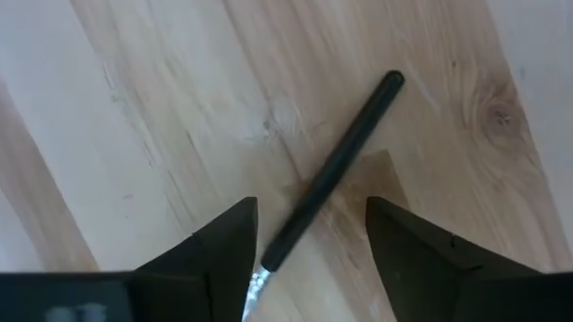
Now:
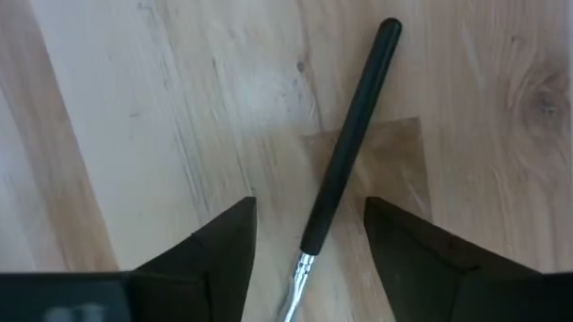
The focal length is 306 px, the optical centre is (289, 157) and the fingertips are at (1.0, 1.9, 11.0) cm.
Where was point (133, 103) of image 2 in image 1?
[124, 185]
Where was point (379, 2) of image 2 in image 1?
[327, 58]
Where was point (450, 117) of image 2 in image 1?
[415, 144]
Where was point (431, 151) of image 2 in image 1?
[406, 178]
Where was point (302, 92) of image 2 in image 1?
[273, 146]
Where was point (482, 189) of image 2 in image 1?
[463, 205]
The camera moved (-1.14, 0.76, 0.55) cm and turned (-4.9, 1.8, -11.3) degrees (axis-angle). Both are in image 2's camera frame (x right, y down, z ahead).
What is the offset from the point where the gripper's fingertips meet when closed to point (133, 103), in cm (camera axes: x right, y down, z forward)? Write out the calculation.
Match in image 1: (124, 185)
Lens distortion: small
Without the rotation = (124, 185) rotated by (4.9, -1.8, 11.3) degrees = (112, 125)
Shift in y = 125 - 103 = 22 px
Pixels from centre = 125 - 157 = -32 px
Depth = (focal length * move down - pixels from centre * move ahead) / shift = (306 * 0.76 - (-32) * 0.55) / 22 = (232.56 - (-17.6)) / 22 = 250.16 / 22 = 11.4 cm
Right of the camera = (x - centre x) * depth / focal length = (133 - 289) * 11.4 / 306 = -5.8 cm
Down from the camera = (y - centre y) * depth / focal length = (103 - 157) * 11.4 / 306 = -2.0 cm
Offset = (right, down, depth) - fingertips = (-5.8, -2.0, 11.4) - (1.0, 1.9, 11.0) = (-6.8, -3.9, 0.4) cm
Between the fingers? no
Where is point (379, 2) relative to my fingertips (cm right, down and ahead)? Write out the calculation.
Match in image 1: (327, 58)
Lens distortion: small
Without the rotation = (327, 58) rotated by (4.9, -1.8, 11.3) degrees = (340, 38)
Shift in x = 340 - 379 = -39 px
Pixels from centre = 340 - 289 = 51 px
Depth = (focal length * move right - pixels from centre * move ahead) / shift = (306 * (-1.14) - 51 * 0.55) / (-39) = (-348.84 - 28.05) / (-39) = -376.89 / (-39) = 9.7 cm
Right of the camera = (x - centre x) * depth / focal length = (379 - 289) * 9.7 / 306 = 2.9 cm
Down from the camera = (y - centre y) * depth / focal length = (2 - 157) * 9.7 / 306 = -4.9 cm
Offset = (right, down, depth) - fingertips = (2.9, -4.9, 9.7) - (1.0, 1.9, 11.0) = (1.9, -6.8, -1.3) cm
Between the fingers? no
